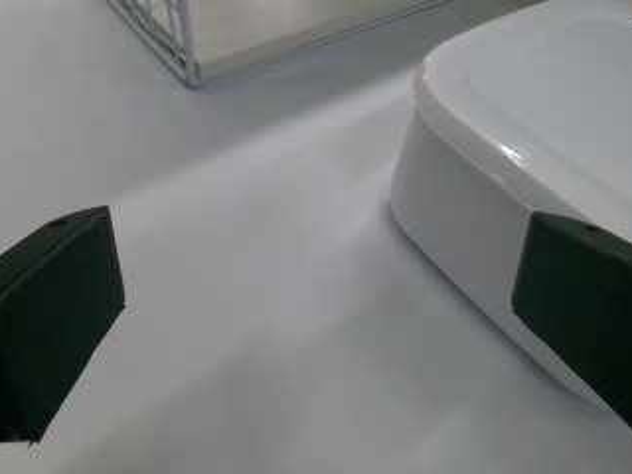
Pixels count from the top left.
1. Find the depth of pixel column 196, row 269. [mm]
157 mm
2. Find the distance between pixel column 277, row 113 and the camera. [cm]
21.5 cm
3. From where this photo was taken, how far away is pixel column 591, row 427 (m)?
0.140 m
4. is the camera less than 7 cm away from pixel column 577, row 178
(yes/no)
no
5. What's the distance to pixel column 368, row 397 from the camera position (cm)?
13.7 cm
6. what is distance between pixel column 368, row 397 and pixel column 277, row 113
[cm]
14.2 cm
